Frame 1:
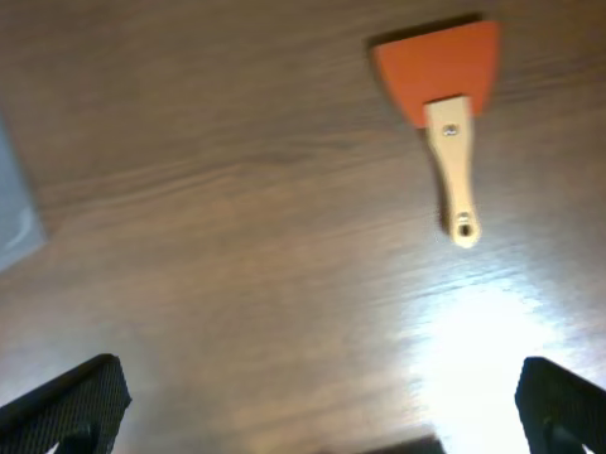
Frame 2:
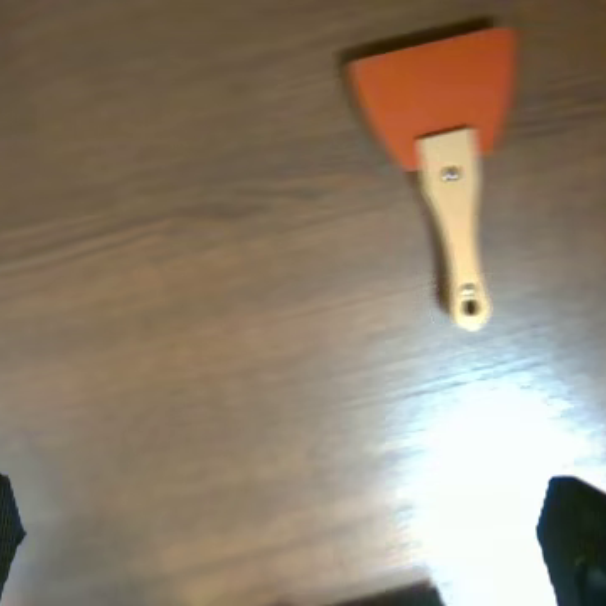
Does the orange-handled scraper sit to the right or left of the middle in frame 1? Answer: right
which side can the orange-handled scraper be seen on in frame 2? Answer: right
